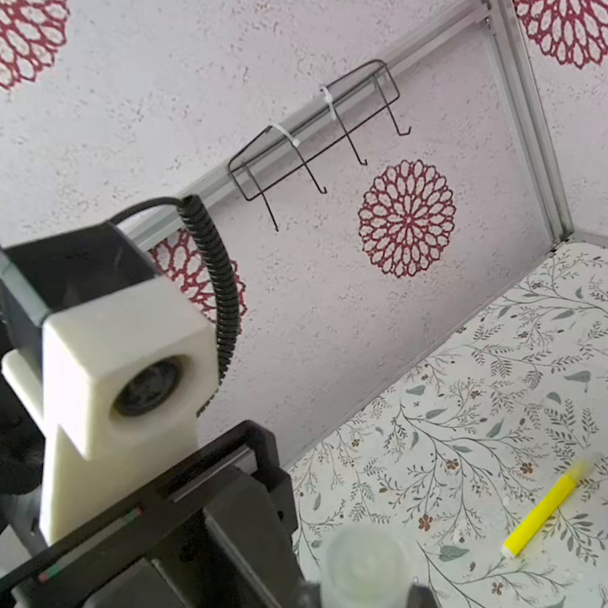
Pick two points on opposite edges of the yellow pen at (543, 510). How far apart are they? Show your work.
True size ≈ 12.8 cm
Endpoints: (505, 554), (588, 460)
Apparent size = √((588 - 505)² + (554 - 460)²) = 125 px
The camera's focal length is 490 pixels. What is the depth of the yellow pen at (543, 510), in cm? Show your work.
Distance from the camera = focal length × true size / apparent size = 490 × 12.8 / 125 = 50.2 cm
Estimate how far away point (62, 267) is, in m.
0.114
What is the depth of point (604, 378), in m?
0.575
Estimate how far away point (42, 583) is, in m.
0.136
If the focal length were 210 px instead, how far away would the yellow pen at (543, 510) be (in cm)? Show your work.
Distance from the camera = focal length × true size / apparent size = 210 × 12.8 / 125 = 21.5 cm
